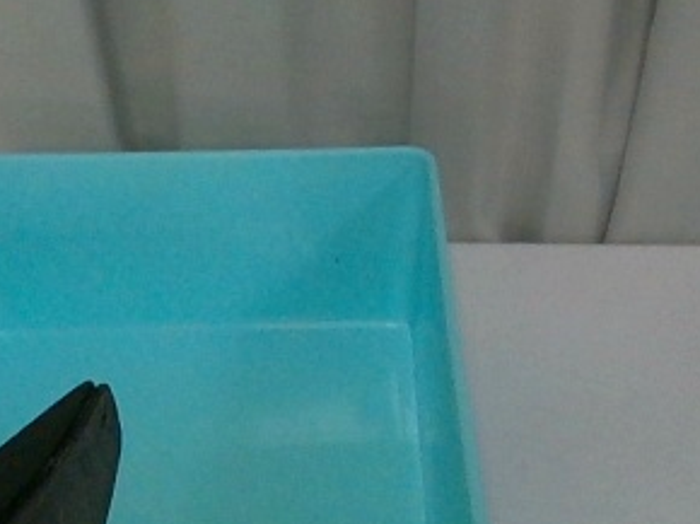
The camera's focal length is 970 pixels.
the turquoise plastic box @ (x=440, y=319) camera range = 38 cm
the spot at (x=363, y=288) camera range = 50 cm
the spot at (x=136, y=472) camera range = 44 cm
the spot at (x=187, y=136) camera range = 53 cm
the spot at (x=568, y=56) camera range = 49 cm
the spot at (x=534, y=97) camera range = 51 cm
